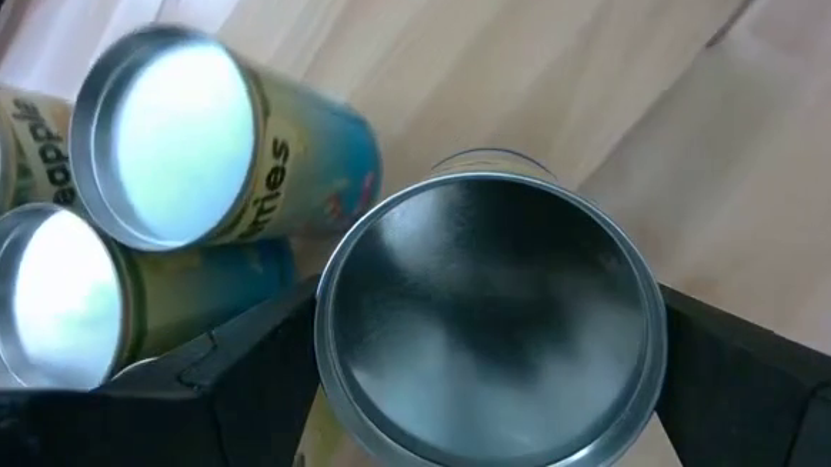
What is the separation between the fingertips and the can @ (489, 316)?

The fingertips are 1.8 centimetres from the can @ (489, 316).

